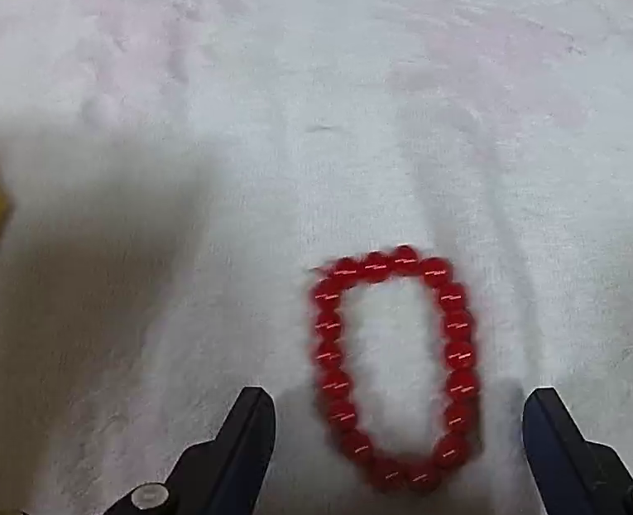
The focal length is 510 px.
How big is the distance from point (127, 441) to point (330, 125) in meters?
0.13

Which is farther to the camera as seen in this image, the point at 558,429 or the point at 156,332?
the point at 156,332

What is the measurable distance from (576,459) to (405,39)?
0.625 ft

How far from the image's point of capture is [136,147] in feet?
0.58

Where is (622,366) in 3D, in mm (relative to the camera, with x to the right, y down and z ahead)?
(93, 34, 133)

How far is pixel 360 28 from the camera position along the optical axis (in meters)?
0.22

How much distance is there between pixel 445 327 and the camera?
141 millimetres

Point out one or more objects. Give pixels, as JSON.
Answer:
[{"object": "red bead bracelet", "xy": [395, 366]}]

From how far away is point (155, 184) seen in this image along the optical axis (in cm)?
16.9

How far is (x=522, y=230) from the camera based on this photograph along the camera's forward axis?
15.9cm

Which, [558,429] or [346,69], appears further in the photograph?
[346,69]

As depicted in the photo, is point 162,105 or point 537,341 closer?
point 537,341

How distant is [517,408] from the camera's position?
0.418 feet

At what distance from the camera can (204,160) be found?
175 mm

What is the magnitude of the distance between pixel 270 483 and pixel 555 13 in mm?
271

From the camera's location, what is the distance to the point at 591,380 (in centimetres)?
13.1

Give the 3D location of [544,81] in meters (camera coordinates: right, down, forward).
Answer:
(0.100, -0.080, 0.201)
